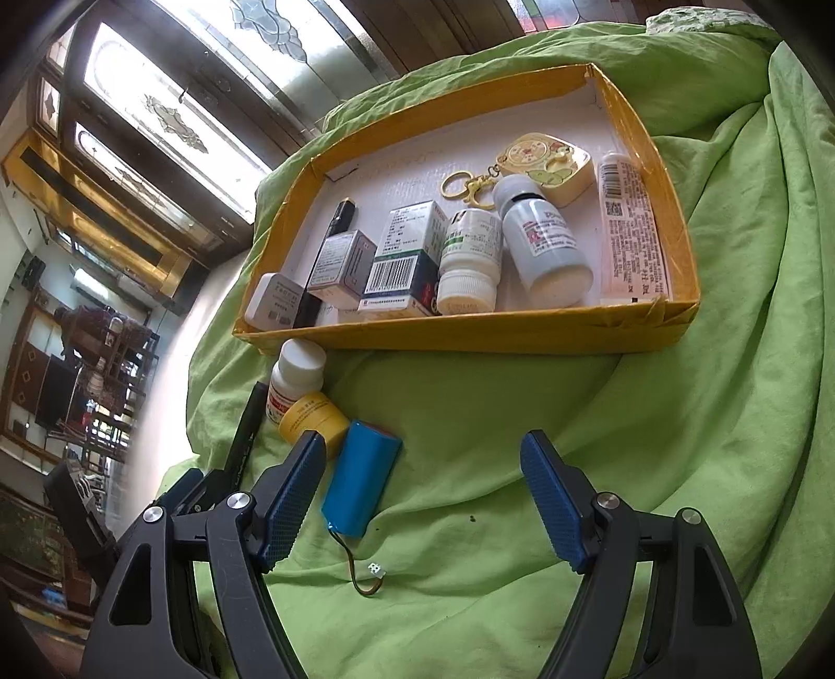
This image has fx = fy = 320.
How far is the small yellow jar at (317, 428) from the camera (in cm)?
18.6
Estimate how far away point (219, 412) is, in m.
0.249
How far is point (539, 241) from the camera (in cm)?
13.0
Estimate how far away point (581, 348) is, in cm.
12.9
